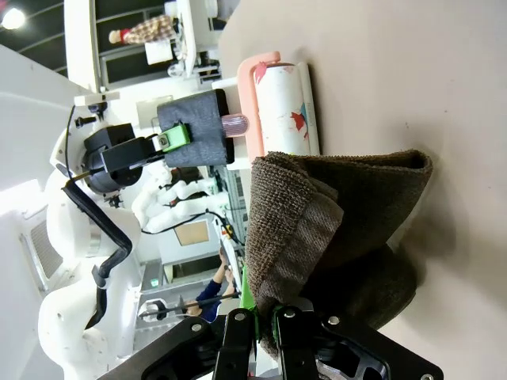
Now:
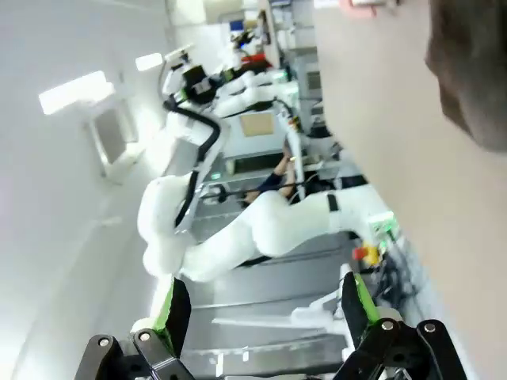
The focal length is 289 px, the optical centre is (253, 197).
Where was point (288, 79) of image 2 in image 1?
[219, 188]
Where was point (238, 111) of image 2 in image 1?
[171, 225]
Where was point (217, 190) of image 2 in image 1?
[155, 307]
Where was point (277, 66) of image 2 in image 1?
[207, 176]
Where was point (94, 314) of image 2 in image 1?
out of view
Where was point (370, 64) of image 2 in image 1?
hidden
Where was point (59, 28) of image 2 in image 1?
out of view
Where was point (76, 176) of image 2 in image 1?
[14, 292]
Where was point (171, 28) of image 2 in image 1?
hidden
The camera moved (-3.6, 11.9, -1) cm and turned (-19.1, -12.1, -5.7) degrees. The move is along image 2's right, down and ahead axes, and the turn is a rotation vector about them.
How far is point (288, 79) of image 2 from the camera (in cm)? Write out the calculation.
Match in image 1: (219, 188)
Lens distortion: too large to triangulate
Estimated depth ≈ 230.7 cm
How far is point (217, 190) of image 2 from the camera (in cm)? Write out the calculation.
Match in image 1: (155, 307)
Lens distortion: too large to triangulate
Estimated depth ≈ 236.9 cm
